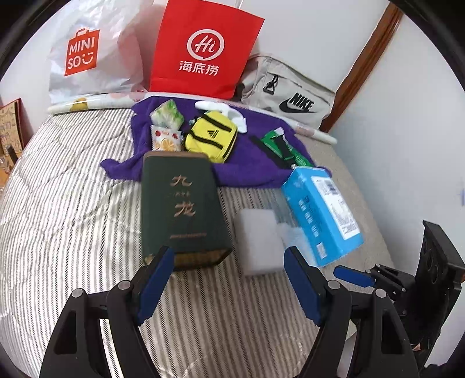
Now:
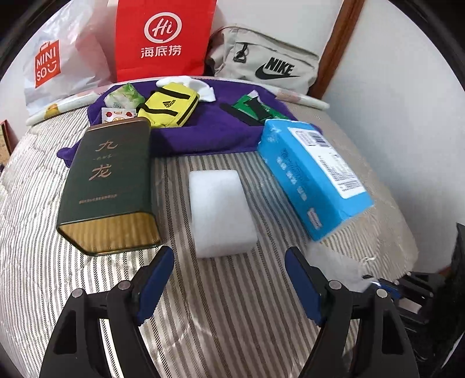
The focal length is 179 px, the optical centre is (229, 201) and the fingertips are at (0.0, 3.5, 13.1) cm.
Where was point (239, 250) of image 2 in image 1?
[271, 272]
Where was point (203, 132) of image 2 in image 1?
[246, 172]
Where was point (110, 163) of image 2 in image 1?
[191, 201]
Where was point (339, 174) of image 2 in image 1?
[343, 220]
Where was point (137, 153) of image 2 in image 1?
[210, 194]
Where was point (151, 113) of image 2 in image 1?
[198, 141]
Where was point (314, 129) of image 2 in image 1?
[328, 175]
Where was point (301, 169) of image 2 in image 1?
[317, 214]
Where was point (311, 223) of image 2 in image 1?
[319, 254]
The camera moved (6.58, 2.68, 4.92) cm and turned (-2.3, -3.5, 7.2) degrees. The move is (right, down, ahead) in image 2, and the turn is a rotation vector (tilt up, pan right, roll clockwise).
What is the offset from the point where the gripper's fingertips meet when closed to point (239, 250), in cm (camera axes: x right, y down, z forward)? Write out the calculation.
In image 1: (271, 272)
Lens distortion: too large to triangulate
Depth by eye ≈ 14.8 cm
Right of the camera ≈ 0.8 cm
Down from the camera ≈ 4.2 cm
Offset = (right, down, depth) − fingertips = (0.8, 4.2, 14.8) − (0.0, 3.5, 13.1) = (0.8, 0.7, 1.7) cm
Between the fingers? maybe
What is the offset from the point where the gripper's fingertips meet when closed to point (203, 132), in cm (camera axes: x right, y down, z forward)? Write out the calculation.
In image 1: (246, 172)
Lens distortion: small
Corrected for the turn = (246, 172) rotated by (2.3, 3.5, -7.2) degrees = (253, 162)
Shift in x = 253 − 203 = 50 px
Pixels from centre = 253 − 229 = 24 px
Depth = (focal length × move right − pixels from centre × move ahead) ÷ shift = (179 × 6.58 − 24 × 4.92) ÷ 50 = (1177.82 − 118.08) ÷ 50 = 1059.74 ÷ 50 = 21.2 cm
Right of the camera ≈ -3.3 cm
Down from the camera ≈ -8.6 cm
Offset = (right, down, depth) − fingertips = (-3.3, -8.6, 21.2) − (0.0, 3.5, 13.1) = (-3.3, -12.1, 8.1) cm
Between the fingers? no
